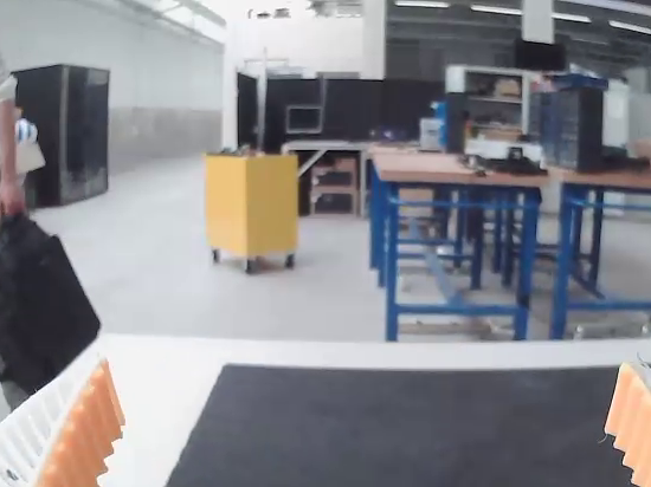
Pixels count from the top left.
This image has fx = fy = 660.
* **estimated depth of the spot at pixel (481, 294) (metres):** 3.97
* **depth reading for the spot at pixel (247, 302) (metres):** 4.07
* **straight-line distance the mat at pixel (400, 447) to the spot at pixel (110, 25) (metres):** 7.97
